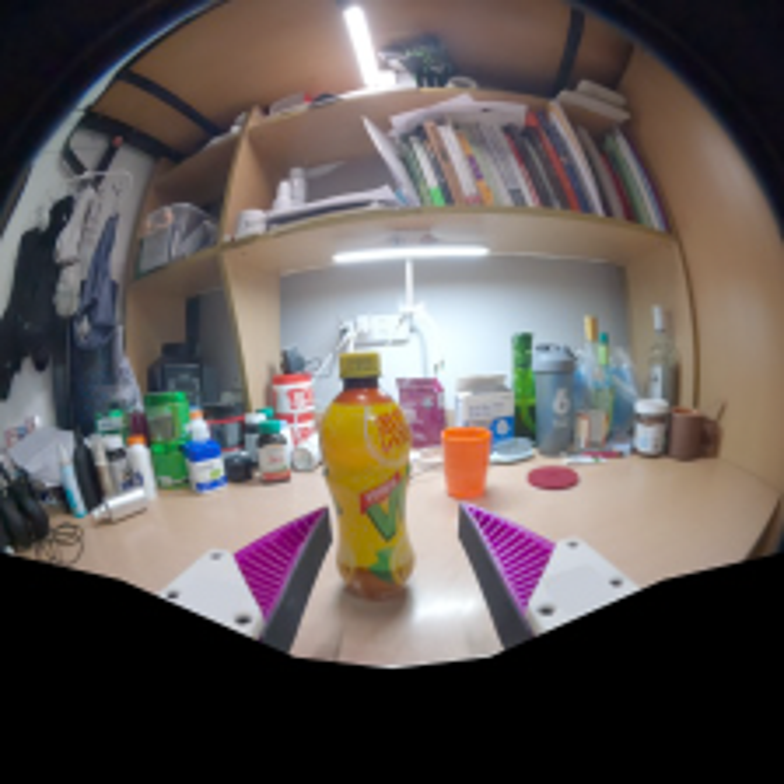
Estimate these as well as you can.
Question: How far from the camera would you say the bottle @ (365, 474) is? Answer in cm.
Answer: It's about 19.8cm away.

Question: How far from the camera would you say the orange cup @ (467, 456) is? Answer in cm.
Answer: It's about 40.9cm away.

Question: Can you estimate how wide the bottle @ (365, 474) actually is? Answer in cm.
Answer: About 5.7cm, judging by the image.

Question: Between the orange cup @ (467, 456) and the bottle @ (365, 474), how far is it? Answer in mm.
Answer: About 246mm.

